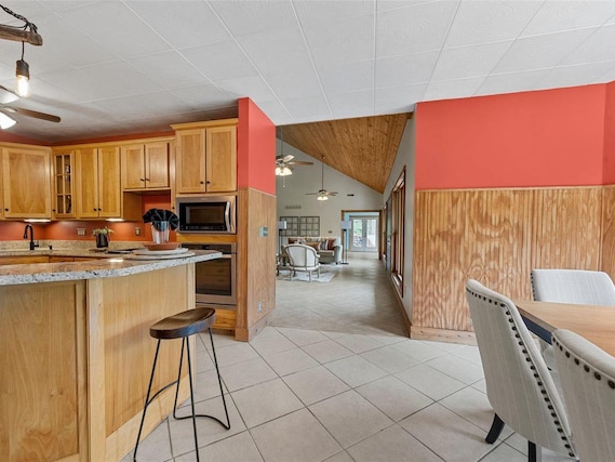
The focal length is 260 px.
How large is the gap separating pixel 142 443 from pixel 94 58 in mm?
2828

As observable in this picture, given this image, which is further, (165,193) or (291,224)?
(291,224)

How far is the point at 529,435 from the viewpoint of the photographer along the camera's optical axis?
1080 millimetres

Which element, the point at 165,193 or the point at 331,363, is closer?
the point at 331,363

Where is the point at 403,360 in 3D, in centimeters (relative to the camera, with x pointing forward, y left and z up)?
(239, -88, -119)

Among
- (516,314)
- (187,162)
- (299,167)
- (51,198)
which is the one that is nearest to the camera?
(516,314)

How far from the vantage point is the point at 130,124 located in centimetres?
356

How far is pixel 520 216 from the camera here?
2.66 meters

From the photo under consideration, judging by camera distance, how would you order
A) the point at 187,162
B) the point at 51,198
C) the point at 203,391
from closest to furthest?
1. the point at 203,391
2. the point at 187,162
3. the point at 51,198

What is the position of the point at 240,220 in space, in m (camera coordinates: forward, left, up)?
(2.85, 0.73, 0.12)

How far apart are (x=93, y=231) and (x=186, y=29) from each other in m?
3.32

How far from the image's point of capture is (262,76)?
7.95ft

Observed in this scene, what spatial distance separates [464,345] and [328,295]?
2384mm

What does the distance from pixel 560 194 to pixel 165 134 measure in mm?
4784

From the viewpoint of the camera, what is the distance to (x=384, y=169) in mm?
7421

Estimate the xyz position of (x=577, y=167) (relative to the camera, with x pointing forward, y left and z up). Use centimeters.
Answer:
(255, -264, 62)

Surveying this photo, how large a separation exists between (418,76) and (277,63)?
4.24 ft

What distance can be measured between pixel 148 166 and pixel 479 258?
13.6ft

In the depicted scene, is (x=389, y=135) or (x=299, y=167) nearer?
(x=389, y=135)

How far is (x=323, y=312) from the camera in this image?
12.5ft

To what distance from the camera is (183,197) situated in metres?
3.01

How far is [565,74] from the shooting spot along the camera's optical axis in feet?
7.69

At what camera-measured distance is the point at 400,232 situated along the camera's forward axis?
481 centimetres
